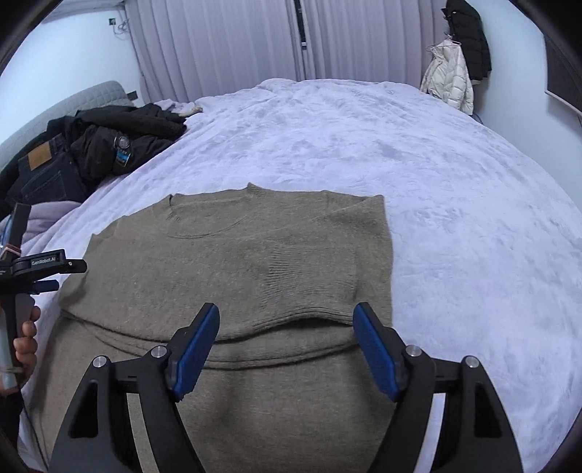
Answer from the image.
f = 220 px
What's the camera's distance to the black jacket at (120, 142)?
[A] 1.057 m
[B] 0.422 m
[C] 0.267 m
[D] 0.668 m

B

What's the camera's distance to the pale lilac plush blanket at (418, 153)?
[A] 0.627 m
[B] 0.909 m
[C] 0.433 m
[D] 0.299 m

D

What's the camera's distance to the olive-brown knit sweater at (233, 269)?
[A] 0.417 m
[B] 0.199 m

B

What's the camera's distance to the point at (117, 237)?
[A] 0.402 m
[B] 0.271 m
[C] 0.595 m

B

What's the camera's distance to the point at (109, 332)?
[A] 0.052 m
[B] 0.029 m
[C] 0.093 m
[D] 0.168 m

D

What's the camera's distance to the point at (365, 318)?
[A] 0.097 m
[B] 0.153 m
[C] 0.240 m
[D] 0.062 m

A

